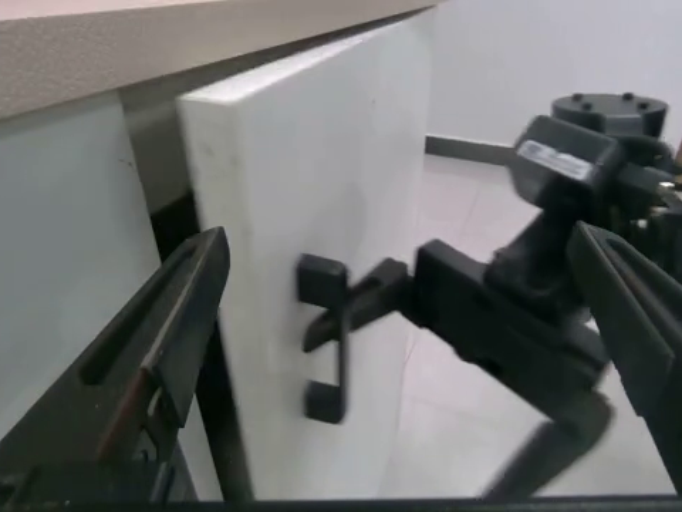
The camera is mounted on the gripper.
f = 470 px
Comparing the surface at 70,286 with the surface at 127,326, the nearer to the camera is the surface at 127,326.
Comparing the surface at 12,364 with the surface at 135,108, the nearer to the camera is the surface at 12,364.
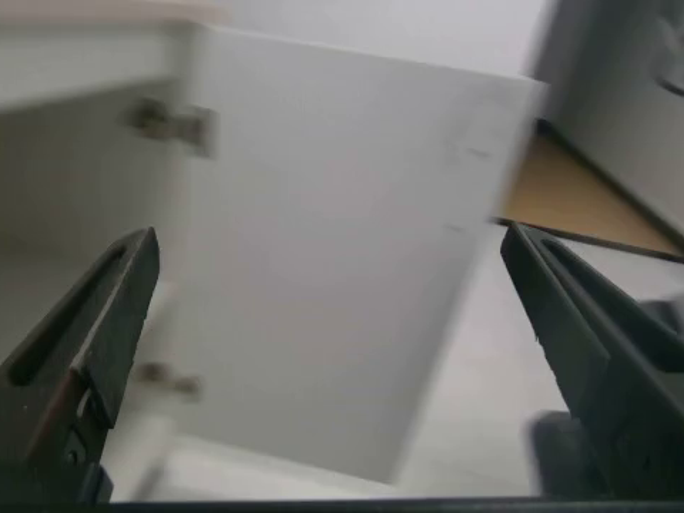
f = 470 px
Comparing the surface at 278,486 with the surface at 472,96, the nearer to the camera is the surface at 472,96.
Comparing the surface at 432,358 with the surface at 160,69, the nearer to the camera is the surface at 160,69.
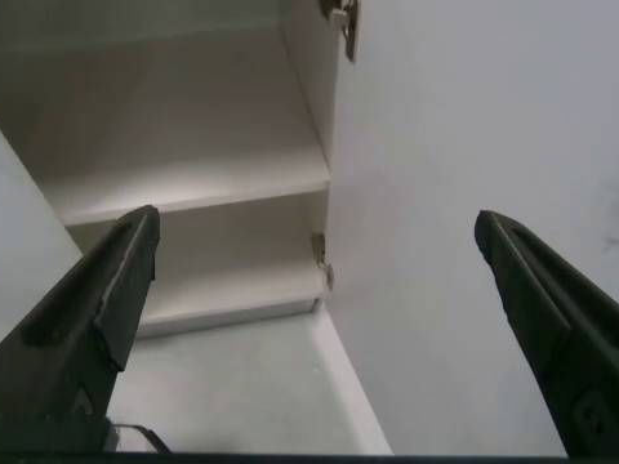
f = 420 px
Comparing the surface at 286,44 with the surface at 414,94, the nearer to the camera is the surface at 414,94.
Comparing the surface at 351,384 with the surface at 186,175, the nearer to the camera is the surface at 186,175.
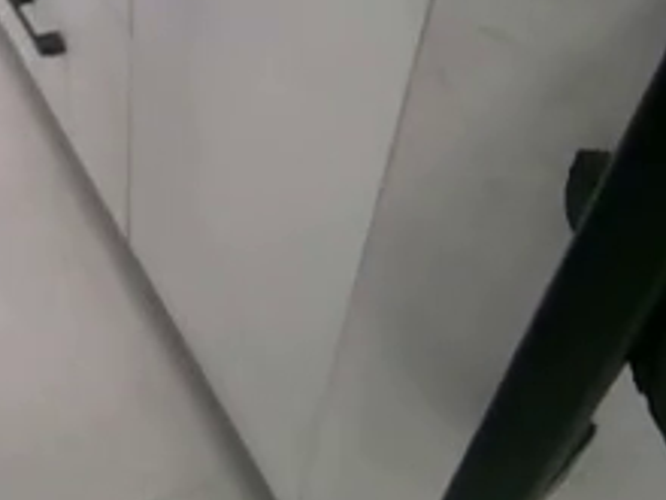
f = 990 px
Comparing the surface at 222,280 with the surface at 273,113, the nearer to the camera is the surface at 273,113.
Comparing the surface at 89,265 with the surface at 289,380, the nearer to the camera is the surface at 289,380.
